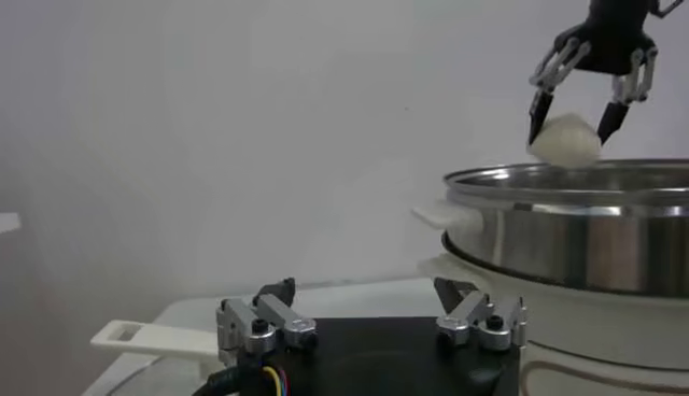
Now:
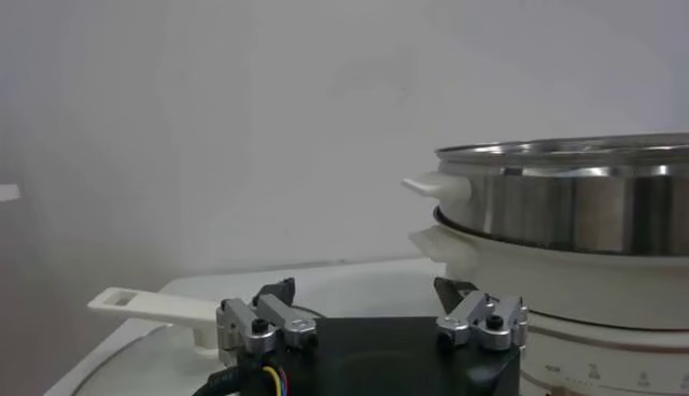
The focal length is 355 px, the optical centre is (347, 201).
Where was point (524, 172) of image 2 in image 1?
[536, 208]
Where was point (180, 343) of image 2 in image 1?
[185, 374]
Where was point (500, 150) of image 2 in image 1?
[506, 173]
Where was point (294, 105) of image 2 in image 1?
[296, 126]
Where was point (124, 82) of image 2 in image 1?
[124, 104]
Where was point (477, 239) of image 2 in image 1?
[489, 272]
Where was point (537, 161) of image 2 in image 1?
[549, 198]
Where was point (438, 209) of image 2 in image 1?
[447, 236]
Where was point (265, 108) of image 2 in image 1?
[266, 128]
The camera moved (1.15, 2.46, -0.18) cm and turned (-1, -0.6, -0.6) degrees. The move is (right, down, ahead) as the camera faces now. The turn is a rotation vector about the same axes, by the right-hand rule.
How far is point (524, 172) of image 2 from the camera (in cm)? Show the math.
Match in image 1: (536, 208)
Lens distortion: small
Corrected for the turn = (536, 208) rotated by (1, 0.6, 0.6) degrees = (541, 204)
Disparity in y = 204 − 172 = 32 px
Pixels from centre = 204 − 201 = 3 px
Depth = (focal length × move down − pixels from centre × move ahead) / disparity = (355 × 2.46 − 3 × (-0.18)) / 32 = (873.3 − (-0.54)) / 32 = 873.84 / 32 = 27.3 cm
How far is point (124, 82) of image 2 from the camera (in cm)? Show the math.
Match in image 1: (124, 104)
Lens distortion: small
Corrected for the turn = (124, 104) rotated by (1, 0.6, 0.6) degrees = (129, 96)
Disparity in y = 96 − 82 = 14 px
Pixels from centre = 96 − 201 = -105 px
Depth = (focal length × move down − pixels from centre × move ahead) / disparity = (355 × 2.46 − (-105) × (-0.18)) / 14 = (873.3 − 18.9) / 14 = 854.4 / 14 = 61.0 cm
